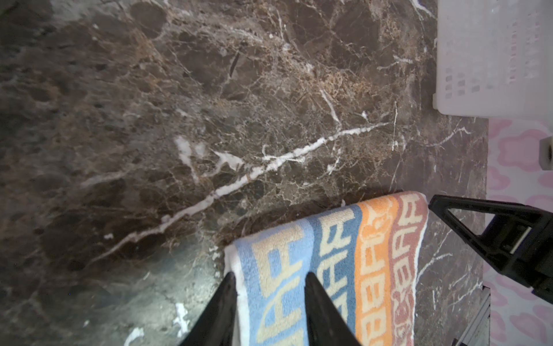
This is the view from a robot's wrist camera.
**Question:** is the gripper right of the white basket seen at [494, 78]
Yes or no?
**Answer:** no

**Question:** What lateral offset separates the towel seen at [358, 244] from the gripper's fingertips in cm?
**Answer:** right 9 cm

**Question:** Compute the distance along the gripper's forward axis from the finger tips to the white basket. Use cm.
**Answer:** ~18 cm

